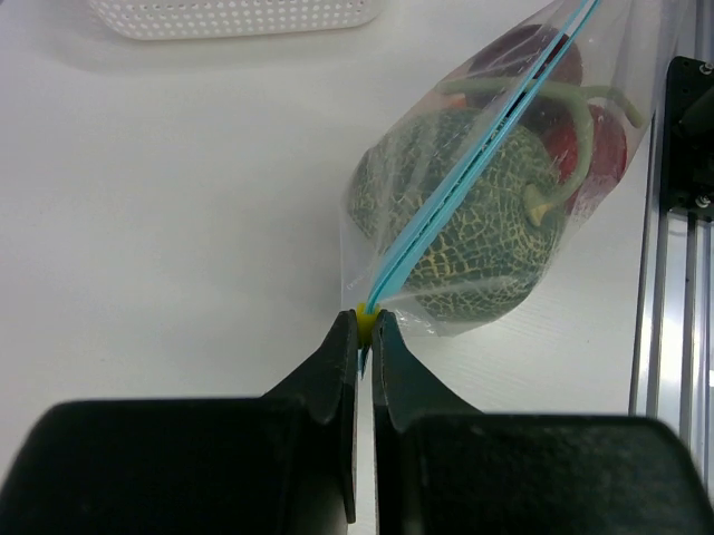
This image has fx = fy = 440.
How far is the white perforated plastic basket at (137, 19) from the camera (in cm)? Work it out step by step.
True span ~ 26.4 cm
Edges: (103, 20), (369, 20)
Span in the image = 369 - 103 = 266 px
Distance from the camera = focal length * true span / span in the image = 440 * 26.4 / 266 = 43.7 cm
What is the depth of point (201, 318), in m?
0.367
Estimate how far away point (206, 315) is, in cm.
36.8
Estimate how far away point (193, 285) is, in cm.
37.5
